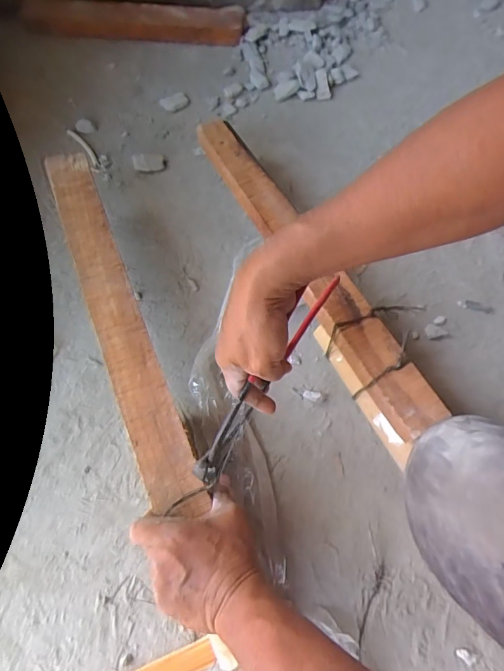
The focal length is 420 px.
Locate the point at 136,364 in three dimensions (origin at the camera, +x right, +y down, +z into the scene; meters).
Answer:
(-0.129, 0.033, 0.466)

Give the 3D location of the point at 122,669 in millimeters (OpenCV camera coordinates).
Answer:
(-135, 349, 434)

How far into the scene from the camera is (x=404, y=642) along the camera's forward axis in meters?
0.455

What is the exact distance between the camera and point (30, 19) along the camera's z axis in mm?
788

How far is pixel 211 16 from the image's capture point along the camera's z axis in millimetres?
793

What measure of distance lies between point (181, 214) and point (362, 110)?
0.408 m

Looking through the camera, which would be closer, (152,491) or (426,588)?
(152,491)

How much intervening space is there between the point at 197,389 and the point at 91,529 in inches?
8.07

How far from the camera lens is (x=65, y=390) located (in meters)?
0.555

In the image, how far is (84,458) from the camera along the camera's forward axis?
0.523m

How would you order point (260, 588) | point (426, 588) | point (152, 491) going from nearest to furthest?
point (260, 588) < point (152, 491) < point (426, 588)

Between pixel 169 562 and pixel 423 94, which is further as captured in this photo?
pixel 423 94

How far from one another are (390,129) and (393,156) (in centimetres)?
55.4

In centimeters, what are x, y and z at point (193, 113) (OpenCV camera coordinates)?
(-10.6, -40.2, 75.4)

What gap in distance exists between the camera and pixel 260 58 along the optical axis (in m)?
0.808

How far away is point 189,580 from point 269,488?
0.183 m

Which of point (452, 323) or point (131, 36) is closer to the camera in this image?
point (452, 323)

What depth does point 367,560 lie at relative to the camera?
19.28 inches

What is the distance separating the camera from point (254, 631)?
0.303m

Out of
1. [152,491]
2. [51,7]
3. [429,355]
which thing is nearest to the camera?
[152,491]

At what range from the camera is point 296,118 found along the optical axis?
762 mm

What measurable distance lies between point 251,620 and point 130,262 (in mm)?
495

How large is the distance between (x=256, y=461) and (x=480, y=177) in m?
0.396
